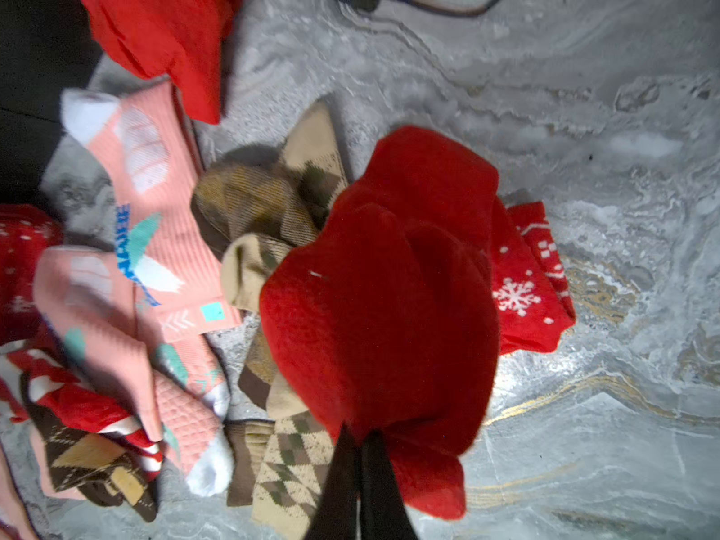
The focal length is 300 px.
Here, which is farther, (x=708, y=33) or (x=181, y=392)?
(x=181, y=392)

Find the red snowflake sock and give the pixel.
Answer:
(378,304)

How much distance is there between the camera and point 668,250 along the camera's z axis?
173 mm

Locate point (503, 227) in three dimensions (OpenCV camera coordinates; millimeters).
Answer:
(84, -24, 176)

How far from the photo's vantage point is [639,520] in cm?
19.1

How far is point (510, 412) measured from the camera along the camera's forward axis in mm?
207

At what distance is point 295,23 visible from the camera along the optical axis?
22.2cm

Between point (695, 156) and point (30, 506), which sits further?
point (30, 506)

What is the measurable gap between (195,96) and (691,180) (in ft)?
1.040

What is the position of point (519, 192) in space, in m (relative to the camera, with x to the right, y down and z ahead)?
(0.102, -0.047, 0.192)

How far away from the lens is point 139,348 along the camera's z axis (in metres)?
0.267

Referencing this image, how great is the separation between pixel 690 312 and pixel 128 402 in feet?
1.402

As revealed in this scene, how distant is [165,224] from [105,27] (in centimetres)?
12.5

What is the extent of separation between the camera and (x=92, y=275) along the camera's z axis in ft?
0.941

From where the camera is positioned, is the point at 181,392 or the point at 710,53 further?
the point at 181,392

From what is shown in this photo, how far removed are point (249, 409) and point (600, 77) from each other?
339 mm

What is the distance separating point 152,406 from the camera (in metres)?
0.266

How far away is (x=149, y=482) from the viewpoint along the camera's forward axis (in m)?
0.320
